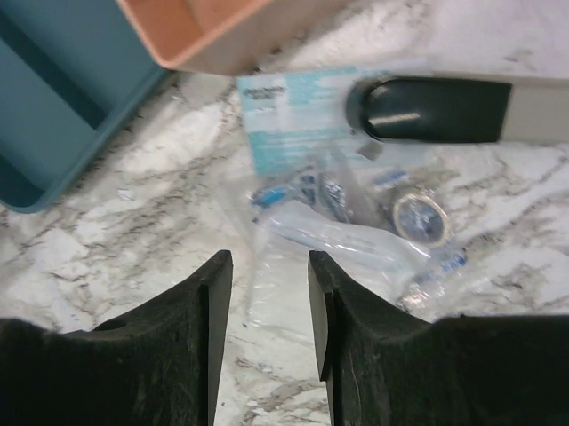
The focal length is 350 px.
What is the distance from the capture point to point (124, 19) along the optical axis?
19.3 centimetres

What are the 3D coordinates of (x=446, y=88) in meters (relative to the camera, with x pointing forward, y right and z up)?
(0.140, 0.065, 0.051)

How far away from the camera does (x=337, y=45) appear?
0.189 m

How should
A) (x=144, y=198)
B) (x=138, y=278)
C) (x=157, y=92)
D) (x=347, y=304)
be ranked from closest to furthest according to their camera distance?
1. (x=347, y=304)
2. (x=157, y=92)
3. (x=144, y=198)
4. (x=138, y=278)

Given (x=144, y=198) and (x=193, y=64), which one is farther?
(x=144, y=198)

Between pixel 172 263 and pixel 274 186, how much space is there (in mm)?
97

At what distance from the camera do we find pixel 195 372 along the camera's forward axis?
8.6 centimetres

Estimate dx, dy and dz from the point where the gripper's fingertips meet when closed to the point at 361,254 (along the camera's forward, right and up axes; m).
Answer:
(0.043, 0.048, -0.003)

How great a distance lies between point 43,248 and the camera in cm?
24.9

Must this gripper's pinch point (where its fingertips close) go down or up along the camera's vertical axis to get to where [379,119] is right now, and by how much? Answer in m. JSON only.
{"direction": "up", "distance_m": 0.057}

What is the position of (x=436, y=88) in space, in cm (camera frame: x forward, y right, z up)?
(14.0, 6.0, 5.1)

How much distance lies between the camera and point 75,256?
0.816ft

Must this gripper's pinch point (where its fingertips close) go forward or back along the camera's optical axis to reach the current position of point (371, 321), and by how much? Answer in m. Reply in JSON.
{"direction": "back", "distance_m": 0.075}

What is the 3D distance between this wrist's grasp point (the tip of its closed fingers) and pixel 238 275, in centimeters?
9.9

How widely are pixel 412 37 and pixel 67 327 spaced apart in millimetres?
312

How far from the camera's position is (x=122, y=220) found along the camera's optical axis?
0.236 m

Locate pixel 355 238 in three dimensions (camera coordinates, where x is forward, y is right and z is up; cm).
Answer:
(19.1, 3.7, -1.3)

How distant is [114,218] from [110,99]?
0.078 metres

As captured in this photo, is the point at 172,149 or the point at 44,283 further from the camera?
the point at 44,283

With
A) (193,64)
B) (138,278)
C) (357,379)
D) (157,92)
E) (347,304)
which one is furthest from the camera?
(138,278)

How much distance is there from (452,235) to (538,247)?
54 mm

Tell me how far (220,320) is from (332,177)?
0.365ft

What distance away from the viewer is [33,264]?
254 millimetres

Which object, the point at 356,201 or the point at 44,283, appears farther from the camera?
the point at 44,283

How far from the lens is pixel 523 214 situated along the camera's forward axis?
21.1 centimetres

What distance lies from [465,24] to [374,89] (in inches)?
3.39

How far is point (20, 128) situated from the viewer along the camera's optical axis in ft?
0.712
